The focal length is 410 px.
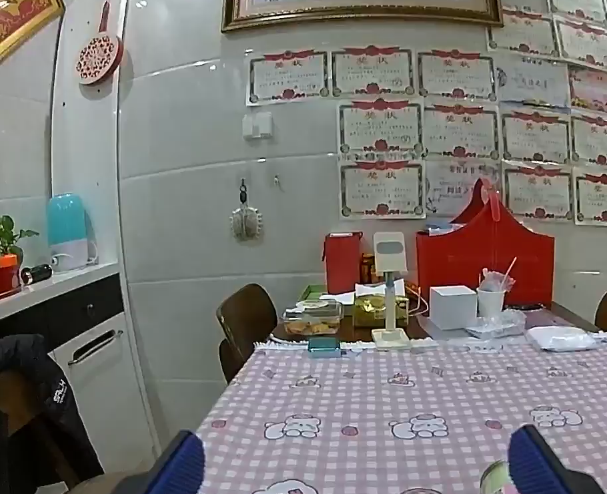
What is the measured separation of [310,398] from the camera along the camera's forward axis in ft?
1.999

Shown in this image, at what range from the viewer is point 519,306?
105.4 cm

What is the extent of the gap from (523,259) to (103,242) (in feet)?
4.757

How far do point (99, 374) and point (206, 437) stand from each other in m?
0.960

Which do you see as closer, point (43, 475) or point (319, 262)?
point (43, 475)

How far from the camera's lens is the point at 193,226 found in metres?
1.419

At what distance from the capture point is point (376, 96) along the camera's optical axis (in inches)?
50.46

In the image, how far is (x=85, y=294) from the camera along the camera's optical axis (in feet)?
4.071

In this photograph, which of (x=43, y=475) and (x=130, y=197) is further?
(x=130, y=197)

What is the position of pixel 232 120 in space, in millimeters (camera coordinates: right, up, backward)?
(-249, 439, -1361)

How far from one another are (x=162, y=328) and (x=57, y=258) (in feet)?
1.601

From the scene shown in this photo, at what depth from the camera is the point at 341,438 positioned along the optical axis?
490 millimetres

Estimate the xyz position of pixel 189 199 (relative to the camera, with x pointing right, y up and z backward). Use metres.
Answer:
(-0.401, 0.174, -1.411)

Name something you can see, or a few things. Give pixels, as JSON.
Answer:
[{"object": "red bag", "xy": [485, 262]}]

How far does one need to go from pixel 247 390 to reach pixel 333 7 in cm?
124.7

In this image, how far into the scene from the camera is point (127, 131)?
4.672ft

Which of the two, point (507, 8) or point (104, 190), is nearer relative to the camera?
point (507, 8)

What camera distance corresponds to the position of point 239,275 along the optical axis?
141.0cm
